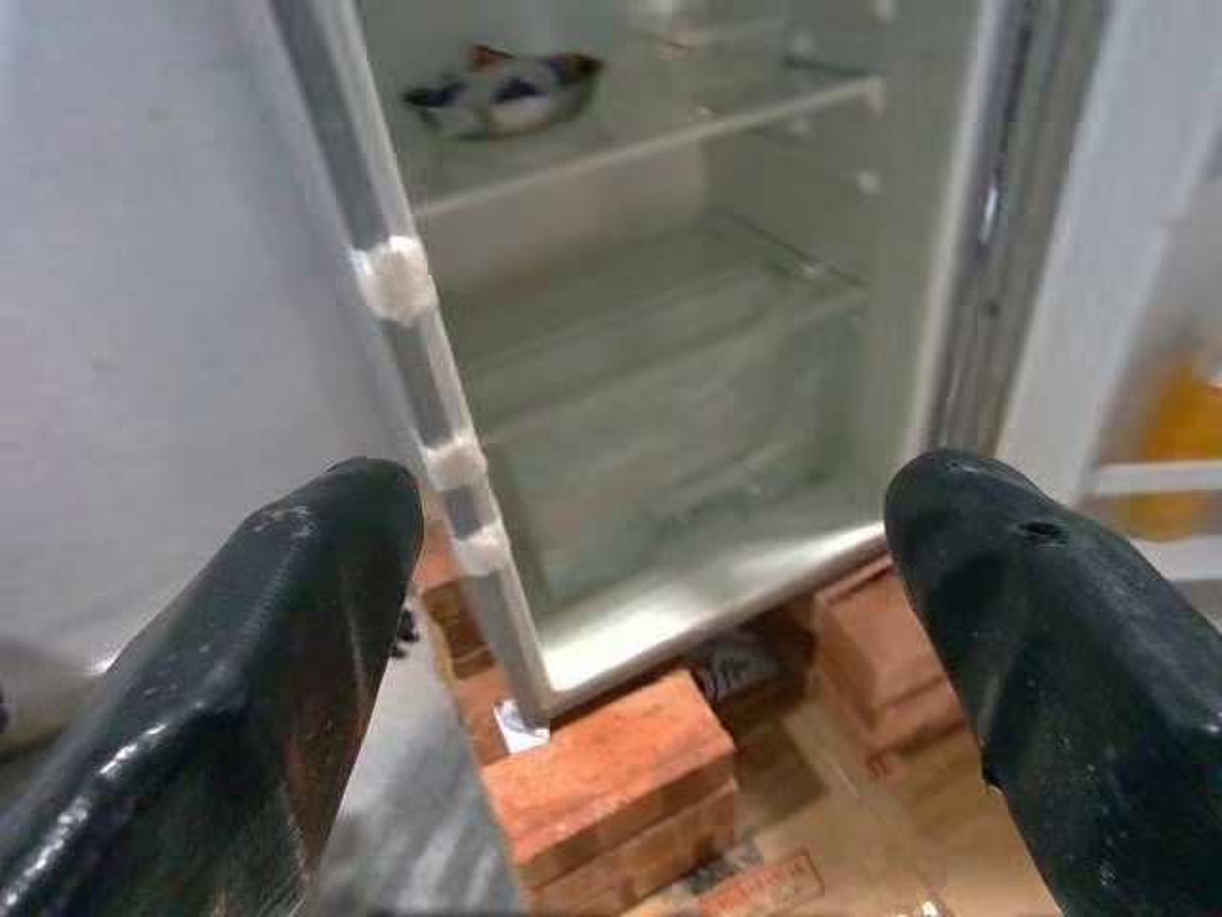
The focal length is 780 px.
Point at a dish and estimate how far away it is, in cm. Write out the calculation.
Location: (501, 86)
Endpoints: (403, 98), (593, 84)
Span in the image = √((593 − 403)² + (98 − 84)²) = 191 px
True span ≈ 14.1 cm
Distance = focal length × true span ÷ span in the image = 780 × 14.1 ÷ 191 = 57.6 cm
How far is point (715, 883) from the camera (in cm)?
77.2
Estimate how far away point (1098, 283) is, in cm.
50.1
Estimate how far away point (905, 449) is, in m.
0.72
